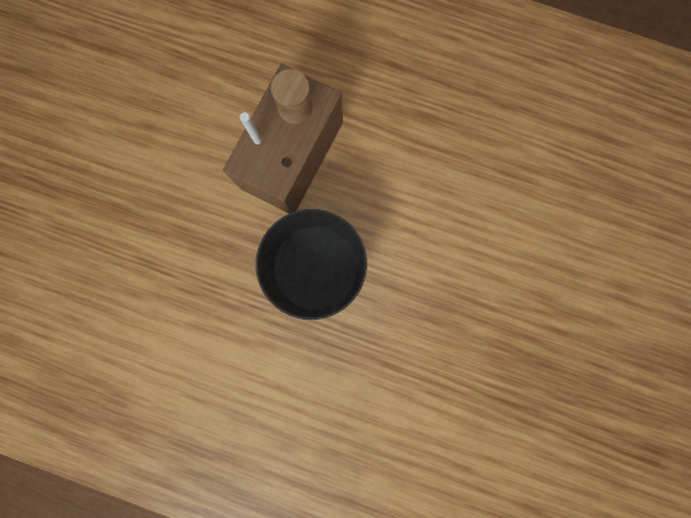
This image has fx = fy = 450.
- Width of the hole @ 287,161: 0.8 cm
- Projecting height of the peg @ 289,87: 3.1 cm
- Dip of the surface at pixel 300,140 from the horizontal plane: 0 degrees
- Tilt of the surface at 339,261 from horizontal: 0 degrees
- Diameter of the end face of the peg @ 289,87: 2.5 cm
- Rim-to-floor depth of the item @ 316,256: 4.4 cm
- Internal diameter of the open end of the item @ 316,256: 7.8 cm
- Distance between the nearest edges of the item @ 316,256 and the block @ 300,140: 0.8 cm
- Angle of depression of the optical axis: 85 degrees
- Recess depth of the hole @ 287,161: 0.6 cm
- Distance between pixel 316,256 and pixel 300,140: 9.6 cm
